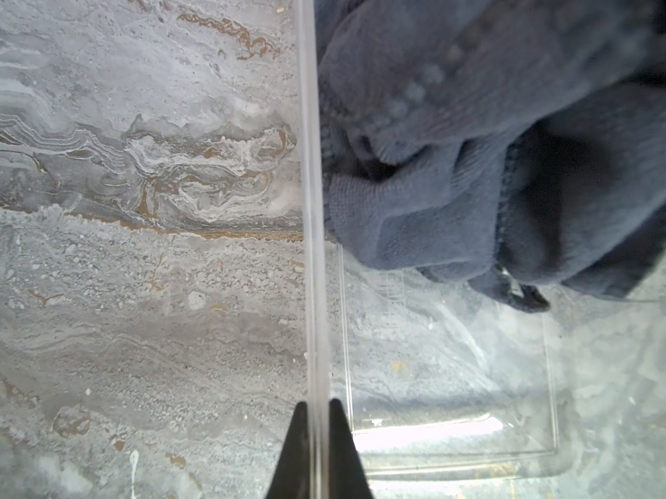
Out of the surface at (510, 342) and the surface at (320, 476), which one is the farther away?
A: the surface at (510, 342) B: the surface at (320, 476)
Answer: A
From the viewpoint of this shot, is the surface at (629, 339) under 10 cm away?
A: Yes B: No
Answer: B
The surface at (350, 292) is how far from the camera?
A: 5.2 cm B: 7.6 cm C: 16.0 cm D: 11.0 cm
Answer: C
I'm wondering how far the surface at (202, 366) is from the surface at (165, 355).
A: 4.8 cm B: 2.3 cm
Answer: B
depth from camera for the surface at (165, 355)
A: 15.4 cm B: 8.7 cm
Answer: A
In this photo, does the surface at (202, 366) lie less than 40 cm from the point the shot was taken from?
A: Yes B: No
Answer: A
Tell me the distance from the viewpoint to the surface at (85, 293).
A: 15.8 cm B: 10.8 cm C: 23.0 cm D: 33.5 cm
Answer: A
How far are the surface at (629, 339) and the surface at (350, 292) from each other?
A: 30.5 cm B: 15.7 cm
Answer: B
